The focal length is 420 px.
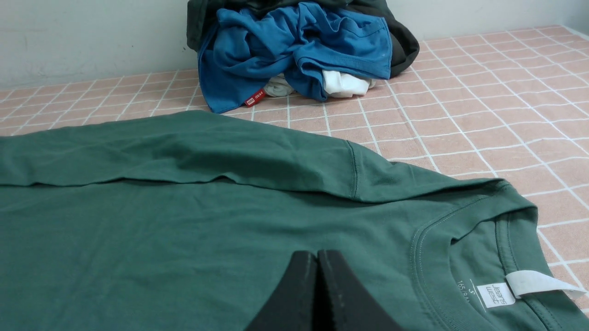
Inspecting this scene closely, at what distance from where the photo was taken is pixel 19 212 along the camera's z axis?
413mm

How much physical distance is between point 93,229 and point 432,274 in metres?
0.298

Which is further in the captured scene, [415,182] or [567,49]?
[567,49]

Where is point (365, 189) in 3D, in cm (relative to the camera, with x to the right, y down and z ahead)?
(5.6, 1.5, 37.8)

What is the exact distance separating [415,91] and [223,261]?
1.218 ft

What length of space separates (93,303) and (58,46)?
0.587m

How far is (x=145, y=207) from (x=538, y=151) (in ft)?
1.285

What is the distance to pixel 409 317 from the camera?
27.1cm

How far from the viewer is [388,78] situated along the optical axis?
606 mm

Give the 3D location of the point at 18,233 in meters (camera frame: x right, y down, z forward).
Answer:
(-0.263, 0.056, 0.387)

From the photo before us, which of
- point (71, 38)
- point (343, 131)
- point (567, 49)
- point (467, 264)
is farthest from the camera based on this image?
point (71, 38)

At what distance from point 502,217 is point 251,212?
0.697ft

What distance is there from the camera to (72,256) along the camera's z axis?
357mm

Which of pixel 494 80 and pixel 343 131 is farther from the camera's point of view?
pixel 494 80

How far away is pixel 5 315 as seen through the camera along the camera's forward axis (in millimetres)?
306

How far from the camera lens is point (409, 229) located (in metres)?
0.341

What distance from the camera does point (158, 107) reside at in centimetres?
61.0

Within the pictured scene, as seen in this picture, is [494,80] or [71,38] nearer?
[494,80]

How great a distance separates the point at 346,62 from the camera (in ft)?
1.910

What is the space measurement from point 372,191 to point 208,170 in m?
0.174

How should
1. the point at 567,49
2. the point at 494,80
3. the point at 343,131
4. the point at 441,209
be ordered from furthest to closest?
1. the point at 567,49
2. the point at 494,80
3. the point at 343,131
4. the point at 441,209

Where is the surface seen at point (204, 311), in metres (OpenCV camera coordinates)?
(-0.069, 0.097, 0.294)

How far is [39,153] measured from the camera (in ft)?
1.637
